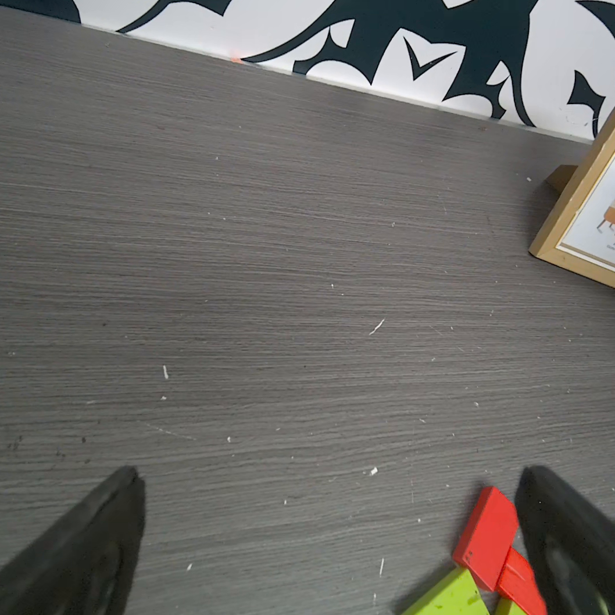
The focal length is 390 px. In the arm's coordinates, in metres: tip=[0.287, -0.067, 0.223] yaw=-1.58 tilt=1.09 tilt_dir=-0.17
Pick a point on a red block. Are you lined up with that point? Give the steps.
Red block: at (484, 531)
Going straight down, the gripper lands at: (233, 530)
Offset right in the picture ≈ 0.185 m
Offset up in the picture ≈ 0.000 m
Picture right, in the arm's axes = (cos(yaw), sin(yaw)) = (cos(-1.58), sin(-1.58)) = (-0.009, -1.000)
Picture up, in the arm's axes = (-sin(yaw), cos(yaw)) = (1.000, -0.009)
Move = offset right × picture right + offset up × picture up = 0.185 × (-0.009, -1.000) + 0.000 × (1.000, -0.009) = (-0.002, -0.185) m
Goal = tip + move = (0.287, -0.067) + (-0.002, -0.185) = (0.285, -0.252) m
Length of the move = √((-0.002)² + (-0.185)²) = 0.185 m
Lined up (within 0.02 m)? 0.185 ≥ 0.02, so no
